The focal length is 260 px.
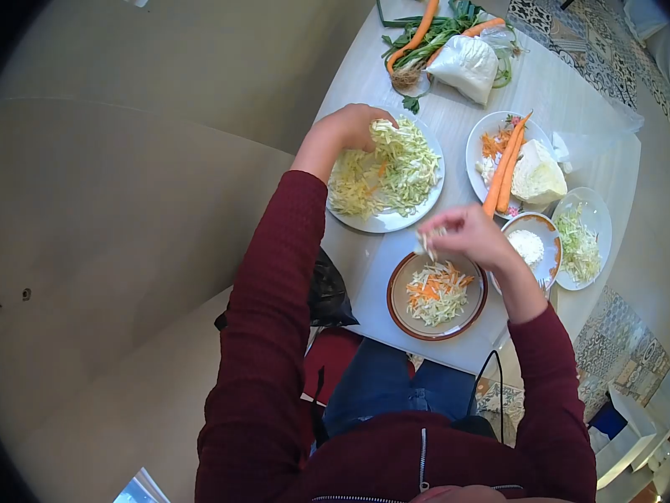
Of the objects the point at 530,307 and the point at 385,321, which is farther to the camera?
the point at 385,321

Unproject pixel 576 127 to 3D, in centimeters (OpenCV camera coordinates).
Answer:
(53.0, -28.7, 32.8)

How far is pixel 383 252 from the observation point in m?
0.478

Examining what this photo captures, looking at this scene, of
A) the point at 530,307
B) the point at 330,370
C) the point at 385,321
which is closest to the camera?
the point at 530,307

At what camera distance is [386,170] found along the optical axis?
427 mm

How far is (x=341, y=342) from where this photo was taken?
0.899 m

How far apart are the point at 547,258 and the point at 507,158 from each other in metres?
0.217

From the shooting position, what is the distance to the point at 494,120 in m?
0.355

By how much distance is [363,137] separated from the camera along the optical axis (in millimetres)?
315

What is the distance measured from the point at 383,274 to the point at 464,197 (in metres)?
0.212

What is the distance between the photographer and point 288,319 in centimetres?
25.2

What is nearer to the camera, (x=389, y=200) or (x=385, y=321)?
(x=389, y=200)

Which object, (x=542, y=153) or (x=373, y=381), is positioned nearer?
(x=542, y=153)

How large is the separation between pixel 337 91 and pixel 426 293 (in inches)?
16.18

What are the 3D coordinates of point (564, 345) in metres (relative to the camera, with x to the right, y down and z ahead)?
(0.321, 0.132, 0.236)

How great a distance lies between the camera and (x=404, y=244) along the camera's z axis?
1.521 ft

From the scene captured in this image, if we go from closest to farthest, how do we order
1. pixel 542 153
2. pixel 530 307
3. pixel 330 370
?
pixel 530 307 → pixel 542 153 → pixel 330 370

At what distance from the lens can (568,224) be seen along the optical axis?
35.3 centimetres

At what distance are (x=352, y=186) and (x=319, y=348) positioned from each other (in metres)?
0.665

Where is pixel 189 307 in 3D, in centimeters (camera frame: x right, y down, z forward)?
(-23.0, 8.6, 35.4)

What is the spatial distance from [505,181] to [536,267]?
0.188 meters

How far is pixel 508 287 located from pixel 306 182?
0.900 ft

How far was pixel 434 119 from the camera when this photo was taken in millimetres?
402
